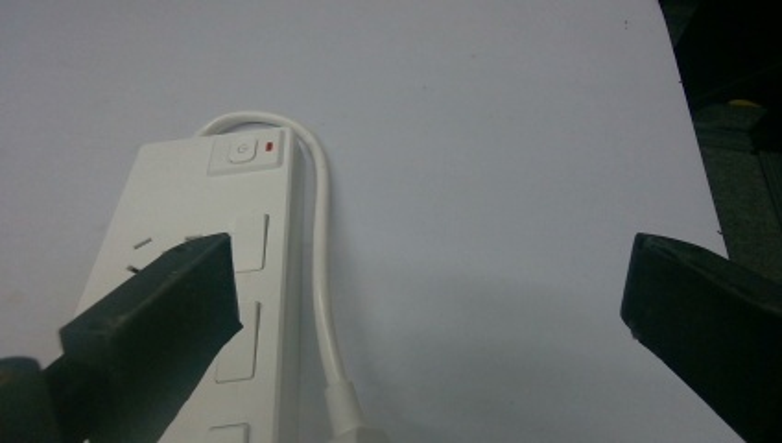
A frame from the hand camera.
(1) From the power strip @ (216, 183), how far is the square power button @ (246, 152)?
Solution: I'd say 0.022 metres.
(2) Length of the square power button @ (246, 152)?
Solution: 0.037 metres end to end.
